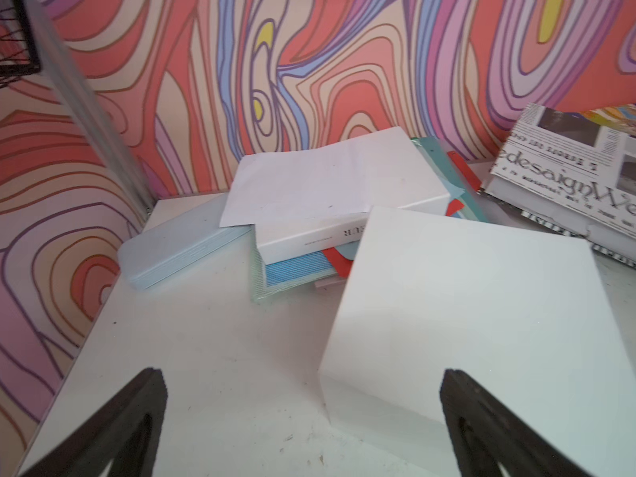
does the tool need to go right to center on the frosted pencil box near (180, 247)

no

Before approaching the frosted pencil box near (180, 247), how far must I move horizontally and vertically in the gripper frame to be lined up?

You'd move 20.4cm to the left and 11.2cm down.

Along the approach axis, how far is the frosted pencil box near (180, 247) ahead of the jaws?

Still 29.0cm.

